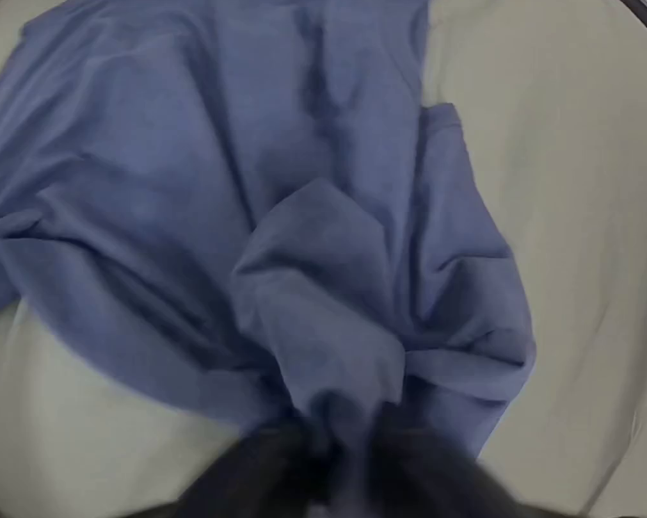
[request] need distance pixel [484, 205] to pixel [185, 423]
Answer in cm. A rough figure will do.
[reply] 18 centimeters
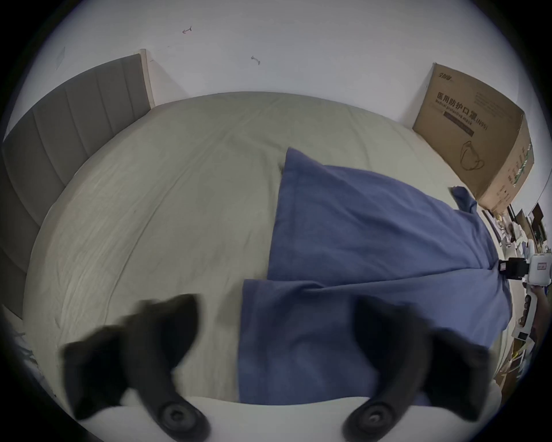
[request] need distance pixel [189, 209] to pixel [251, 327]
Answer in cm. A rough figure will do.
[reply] 14 centimeters
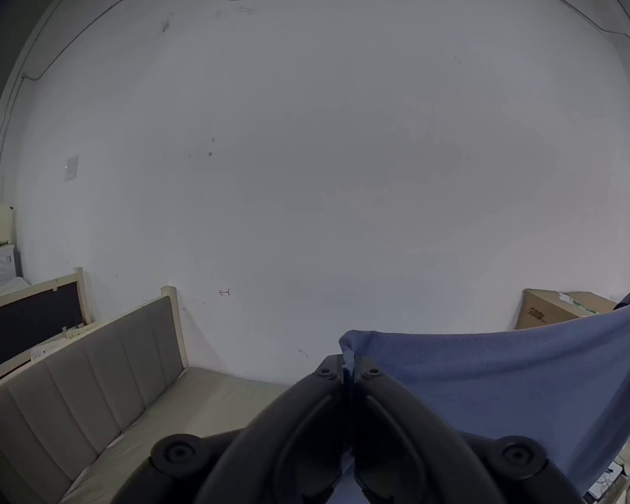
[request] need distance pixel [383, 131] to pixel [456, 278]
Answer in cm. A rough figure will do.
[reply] 62 centimeters
